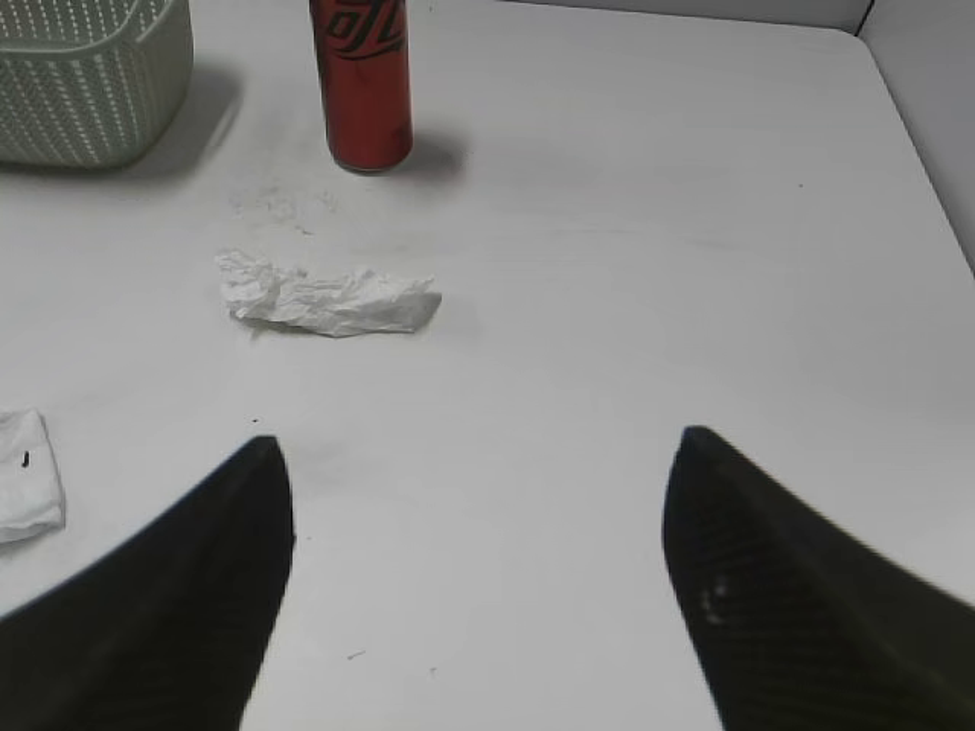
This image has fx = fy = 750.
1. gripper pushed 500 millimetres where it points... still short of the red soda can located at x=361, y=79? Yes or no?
no
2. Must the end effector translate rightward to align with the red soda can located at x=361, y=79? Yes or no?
no
